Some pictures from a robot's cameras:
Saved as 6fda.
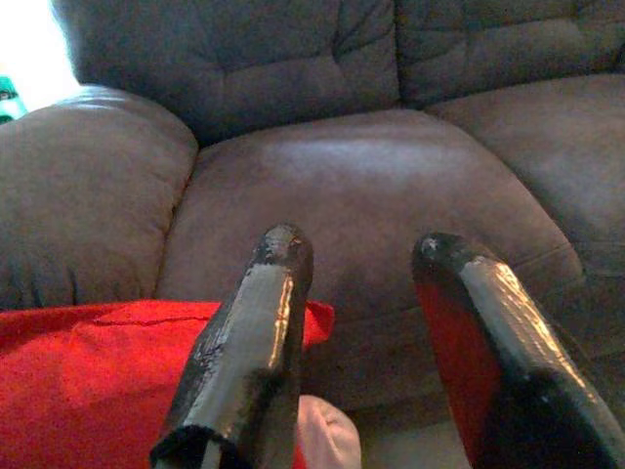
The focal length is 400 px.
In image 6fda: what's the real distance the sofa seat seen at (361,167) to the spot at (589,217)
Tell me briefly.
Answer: I'd say 0.292 m.
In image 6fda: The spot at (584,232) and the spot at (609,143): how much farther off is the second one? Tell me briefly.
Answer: The spot at (609,143) is 0.077 m farther back.
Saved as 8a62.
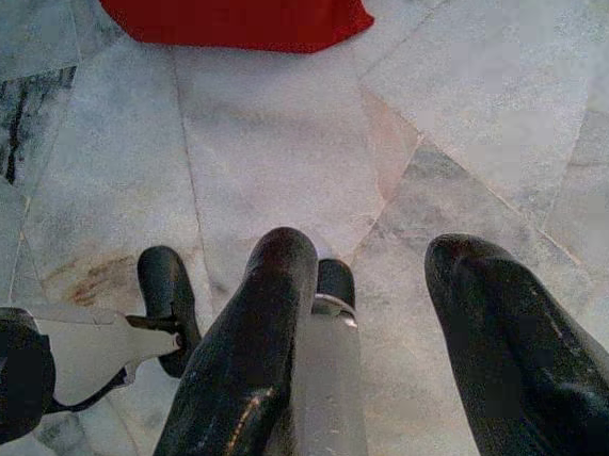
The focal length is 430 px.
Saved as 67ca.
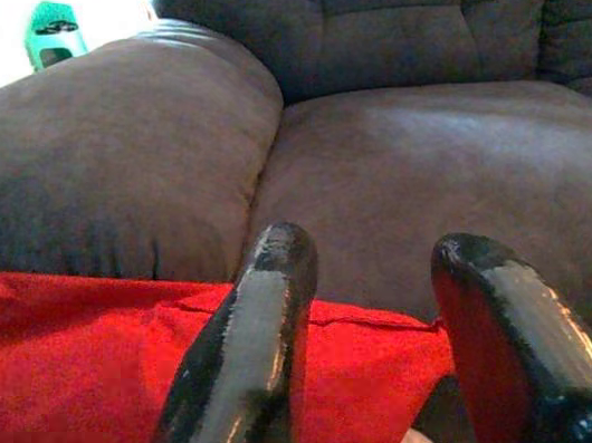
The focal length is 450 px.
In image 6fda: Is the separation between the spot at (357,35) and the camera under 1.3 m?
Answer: yep
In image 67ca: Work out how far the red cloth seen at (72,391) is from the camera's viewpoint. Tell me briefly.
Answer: Looks like 0.257 m.
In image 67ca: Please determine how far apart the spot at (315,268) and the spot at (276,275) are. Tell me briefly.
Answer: It comes to 0.018 m.
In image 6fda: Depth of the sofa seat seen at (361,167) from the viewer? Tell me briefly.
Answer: The sofa seat seen at (361,167) sits about 0.559 m away.
